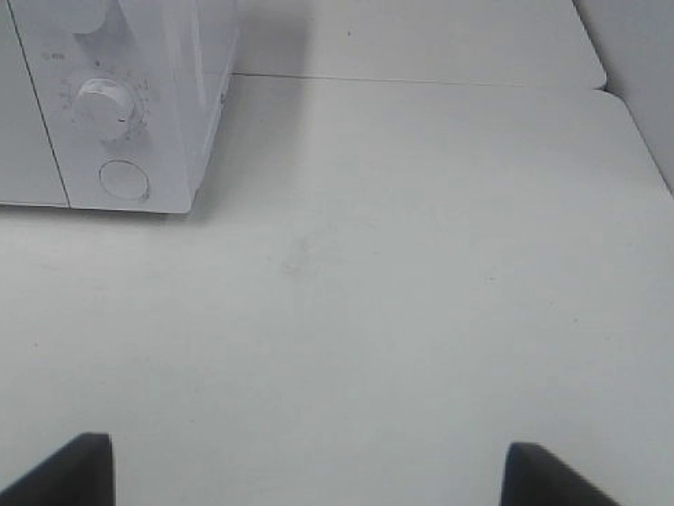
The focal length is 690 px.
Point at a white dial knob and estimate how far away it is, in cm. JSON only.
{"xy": [104, 107], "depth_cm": 44.6}
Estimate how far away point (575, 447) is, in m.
0.410
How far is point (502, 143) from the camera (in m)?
0.623
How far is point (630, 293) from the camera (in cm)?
49.6
